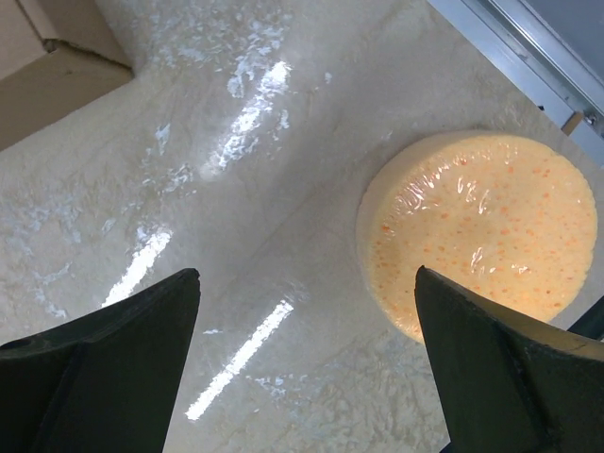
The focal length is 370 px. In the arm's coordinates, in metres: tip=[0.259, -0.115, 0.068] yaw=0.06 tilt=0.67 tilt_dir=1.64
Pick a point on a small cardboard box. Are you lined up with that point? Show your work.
Small cardboard box: pixel (63, 60)
Spot straight below the gripper: (307, 242)
Gap right in the image ≈ -0.089 m
Gap up in the image ≈ 0.081 m
Image right, in the arm's axes = (cos(yaw), sin(yaw)) = (cos(0.06), sin(0.06)) = (0.998, 0.060)
Image up, in the arm's axes = (-sin(yaw), cos(yaw)) = (-0.060, 0.998)
Move = gap right × image right + gap up × image up = -0.089 × (0.998, 0.060) + 0.081 × (-0.060, 0.998) = (-0.094, 0.075) m
New position = tip + move = (0.259, -0.115) + (-0.094, 0.075) = (0.165, -0.040) m
Distance to move = √((-0.094)² + 0.075²) = 0.120 m
Lined up (within 0.02 m)? 0.120 ≥ 0.02, so no
